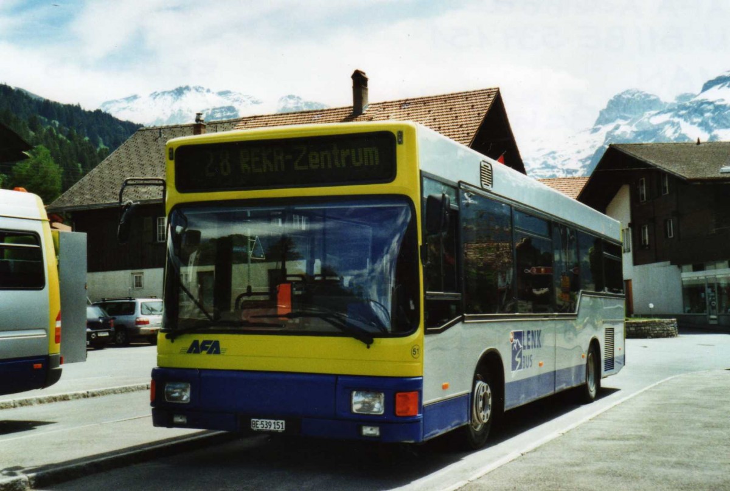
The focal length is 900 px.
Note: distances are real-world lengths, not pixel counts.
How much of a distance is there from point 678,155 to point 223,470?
155 ft

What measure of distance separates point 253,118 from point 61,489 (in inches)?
1386

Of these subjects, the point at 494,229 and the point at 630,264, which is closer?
the point at 494,229

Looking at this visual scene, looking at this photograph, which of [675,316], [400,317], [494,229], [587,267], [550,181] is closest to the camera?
[400,317]

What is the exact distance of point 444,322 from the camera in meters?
7.77

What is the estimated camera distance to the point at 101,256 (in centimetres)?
4862

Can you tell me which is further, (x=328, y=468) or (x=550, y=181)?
(x=550, y=181)

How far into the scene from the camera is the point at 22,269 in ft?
36.4

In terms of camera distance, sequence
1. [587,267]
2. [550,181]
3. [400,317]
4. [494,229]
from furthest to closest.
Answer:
[550,181]
[587,267]
[494,229]
[400,317]

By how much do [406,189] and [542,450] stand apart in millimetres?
3128

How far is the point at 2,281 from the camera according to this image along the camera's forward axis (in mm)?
10805

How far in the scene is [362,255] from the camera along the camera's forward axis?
282 inches

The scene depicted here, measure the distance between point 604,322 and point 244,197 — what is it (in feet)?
28.6

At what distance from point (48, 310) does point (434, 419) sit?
5.95 m

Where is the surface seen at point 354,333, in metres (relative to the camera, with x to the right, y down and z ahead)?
(-0.08, 0.69, 7.11)

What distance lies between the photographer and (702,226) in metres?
46.2

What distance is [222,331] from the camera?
24.8ft

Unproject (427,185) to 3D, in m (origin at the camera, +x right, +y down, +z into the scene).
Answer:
(0.53, -0.50, 7.60)

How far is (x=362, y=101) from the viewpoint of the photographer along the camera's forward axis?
3844cm

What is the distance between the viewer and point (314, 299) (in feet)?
23.8

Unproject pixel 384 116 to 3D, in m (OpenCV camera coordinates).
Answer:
(0.77, -5.20, 36.47)

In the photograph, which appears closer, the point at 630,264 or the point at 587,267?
the point at 587,267

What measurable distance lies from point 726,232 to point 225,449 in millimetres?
39079
